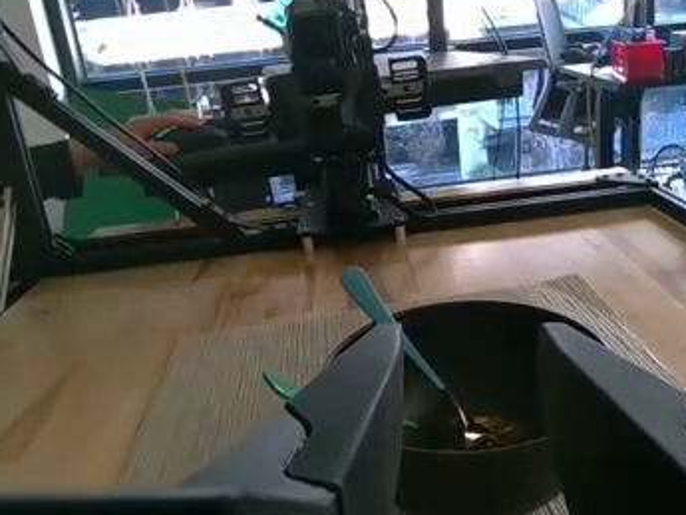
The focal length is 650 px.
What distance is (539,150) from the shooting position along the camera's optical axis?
9.770 ft

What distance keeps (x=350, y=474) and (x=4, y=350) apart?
622 mm

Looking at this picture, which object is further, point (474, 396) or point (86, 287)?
point (86, 287)

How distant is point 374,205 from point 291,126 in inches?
8.22

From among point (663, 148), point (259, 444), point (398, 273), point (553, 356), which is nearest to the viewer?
point (259, 444)

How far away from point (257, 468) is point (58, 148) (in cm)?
78.6

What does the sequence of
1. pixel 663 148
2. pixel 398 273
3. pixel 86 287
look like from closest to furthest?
pixel 398 273
pixel 86 287
pixel 663 148

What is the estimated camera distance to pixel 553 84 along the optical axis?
2.84 metres

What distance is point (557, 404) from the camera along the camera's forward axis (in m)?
0.09

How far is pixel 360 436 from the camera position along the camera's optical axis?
0.07 meters

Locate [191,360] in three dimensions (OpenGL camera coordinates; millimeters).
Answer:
(-120, -83, -539)

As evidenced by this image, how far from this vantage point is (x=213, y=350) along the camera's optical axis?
1.815 feet

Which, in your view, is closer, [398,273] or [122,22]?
[398,273]

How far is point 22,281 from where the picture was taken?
76.0 cm

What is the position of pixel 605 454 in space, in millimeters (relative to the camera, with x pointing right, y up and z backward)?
(31, -23, -74)

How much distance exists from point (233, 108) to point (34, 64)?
266 millimetres

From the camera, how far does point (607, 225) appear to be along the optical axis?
28.22 inches

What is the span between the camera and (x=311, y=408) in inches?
2.97

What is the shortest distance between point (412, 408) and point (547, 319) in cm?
9.5

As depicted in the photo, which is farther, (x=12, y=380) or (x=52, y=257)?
(x=52, y=257)

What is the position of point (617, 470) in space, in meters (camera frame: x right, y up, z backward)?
(0.031, -0.024, -0.071)

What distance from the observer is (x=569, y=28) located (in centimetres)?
328.3

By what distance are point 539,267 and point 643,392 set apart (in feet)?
1.89
